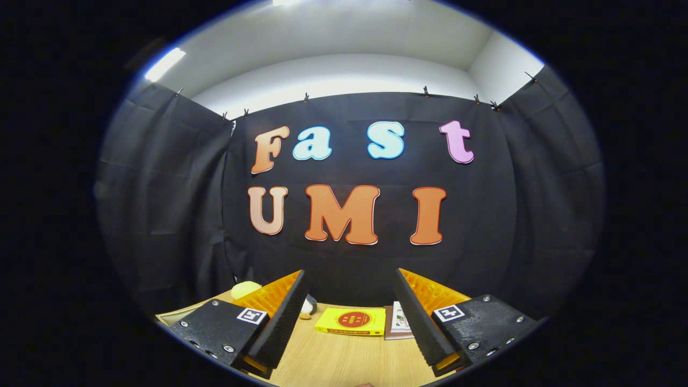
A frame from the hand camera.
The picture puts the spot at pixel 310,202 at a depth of 91.3 centimeters.
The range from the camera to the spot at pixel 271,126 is 107.3 centimeters.
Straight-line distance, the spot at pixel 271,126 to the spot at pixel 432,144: 106.3 centimeters.
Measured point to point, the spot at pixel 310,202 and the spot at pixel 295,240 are 25.3 centimeters apart.
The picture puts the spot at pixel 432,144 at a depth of 81.7 centimeters.
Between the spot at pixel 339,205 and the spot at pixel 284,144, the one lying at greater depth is the spot at pixel 284,144.
